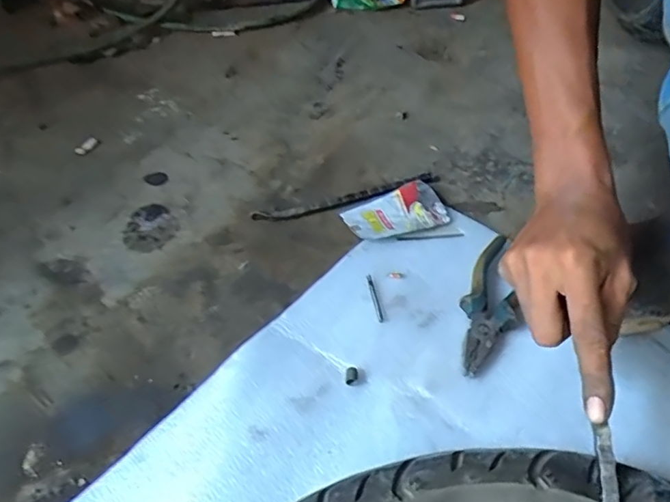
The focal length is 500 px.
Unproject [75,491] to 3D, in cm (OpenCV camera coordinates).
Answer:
(-18.7, 17.3, 37.1)

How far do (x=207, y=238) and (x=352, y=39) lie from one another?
46.7cm

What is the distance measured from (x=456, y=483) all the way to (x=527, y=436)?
0.132 m

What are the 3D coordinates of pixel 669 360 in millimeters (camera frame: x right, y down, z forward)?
(285, 94, 427)

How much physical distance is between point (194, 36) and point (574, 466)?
0.774 metres

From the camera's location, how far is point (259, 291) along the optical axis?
0.482 meters

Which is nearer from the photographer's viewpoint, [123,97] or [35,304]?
[35,304]

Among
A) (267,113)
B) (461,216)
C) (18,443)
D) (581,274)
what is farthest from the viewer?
(267,113)

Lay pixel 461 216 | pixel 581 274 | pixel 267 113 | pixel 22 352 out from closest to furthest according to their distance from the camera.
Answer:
1. pixel 581 274
2. pixel 22 352
3. pixel 461 216
4. pixel 267 113

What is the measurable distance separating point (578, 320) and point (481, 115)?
429 millimetres

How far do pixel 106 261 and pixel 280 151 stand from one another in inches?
9.37

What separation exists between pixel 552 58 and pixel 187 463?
16.14 inches

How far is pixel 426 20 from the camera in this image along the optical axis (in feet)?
2.772

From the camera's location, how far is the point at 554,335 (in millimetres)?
338

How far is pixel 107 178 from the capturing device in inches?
23.40

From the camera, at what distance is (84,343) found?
446 mm

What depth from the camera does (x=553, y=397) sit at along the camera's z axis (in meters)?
0.416

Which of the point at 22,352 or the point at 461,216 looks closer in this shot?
the point at 22,352

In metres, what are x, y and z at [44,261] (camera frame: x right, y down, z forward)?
(-0.286, 0.011, 0.503)

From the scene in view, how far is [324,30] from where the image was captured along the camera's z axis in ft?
2.687

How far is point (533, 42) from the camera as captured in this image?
0.393 metres

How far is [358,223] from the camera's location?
0.536 meters

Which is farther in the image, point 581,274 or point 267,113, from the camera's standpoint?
point 267,113
